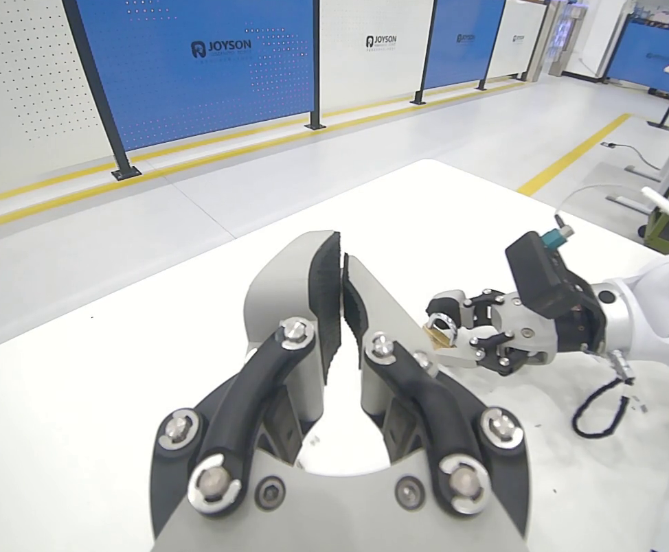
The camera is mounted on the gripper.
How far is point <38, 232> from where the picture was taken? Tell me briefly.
Maybe 149 cm.
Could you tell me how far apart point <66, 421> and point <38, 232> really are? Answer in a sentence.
I get 164 cm.
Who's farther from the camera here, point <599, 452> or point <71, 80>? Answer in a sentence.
That would be point <71, 80>.
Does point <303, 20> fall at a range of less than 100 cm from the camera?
no
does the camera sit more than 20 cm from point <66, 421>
yes
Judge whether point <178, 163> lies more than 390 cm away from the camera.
no
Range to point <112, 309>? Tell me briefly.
Roughly 42 cm.
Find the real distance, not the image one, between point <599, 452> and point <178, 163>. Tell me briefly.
approx 226 cm
